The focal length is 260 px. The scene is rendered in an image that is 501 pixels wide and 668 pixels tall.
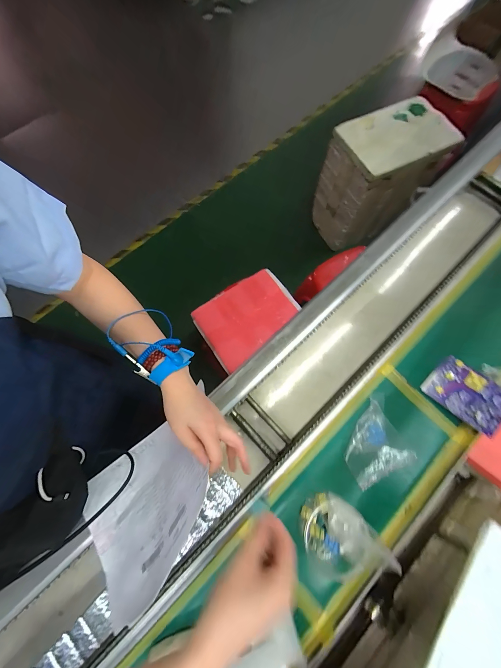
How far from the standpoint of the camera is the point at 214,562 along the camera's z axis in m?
0.41

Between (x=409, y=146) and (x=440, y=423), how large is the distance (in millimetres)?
1076

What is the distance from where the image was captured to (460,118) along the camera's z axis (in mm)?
1152

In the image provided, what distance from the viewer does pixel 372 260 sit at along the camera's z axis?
57.3 centimetres

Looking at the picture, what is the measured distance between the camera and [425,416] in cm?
48.1

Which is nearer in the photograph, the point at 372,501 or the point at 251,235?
the point at 372,501

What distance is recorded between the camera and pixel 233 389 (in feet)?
1.63

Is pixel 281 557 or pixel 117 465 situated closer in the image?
pixel 281 557

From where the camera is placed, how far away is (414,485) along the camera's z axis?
1.475ft

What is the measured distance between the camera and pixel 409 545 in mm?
507

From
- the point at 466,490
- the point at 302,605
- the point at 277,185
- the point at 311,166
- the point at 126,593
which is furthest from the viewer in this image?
the point at 277,185

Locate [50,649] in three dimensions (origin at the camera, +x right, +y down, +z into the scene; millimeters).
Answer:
(-359, 565, 464)

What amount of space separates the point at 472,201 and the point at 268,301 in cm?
63.6

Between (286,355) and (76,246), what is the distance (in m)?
0.39

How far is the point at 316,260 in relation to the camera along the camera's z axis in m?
1.65

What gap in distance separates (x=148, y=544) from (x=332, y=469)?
0.31 m

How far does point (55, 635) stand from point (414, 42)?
3.18 m

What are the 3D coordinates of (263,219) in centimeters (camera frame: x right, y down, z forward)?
(9.8, -84.7, 191.8)

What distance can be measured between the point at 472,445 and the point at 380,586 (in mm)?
300

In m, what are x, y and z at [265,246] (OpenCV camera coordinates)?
(0.119, -0.676, 1.991)

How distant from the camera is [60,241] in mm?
292

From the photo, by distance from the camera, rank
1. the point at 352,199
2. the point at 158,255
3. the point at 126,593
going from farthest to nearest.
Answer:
the point at 158,255, the point at 352,199, the point at 126,593

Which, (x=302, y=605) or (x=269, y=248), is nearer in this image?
(x=302, y=605)
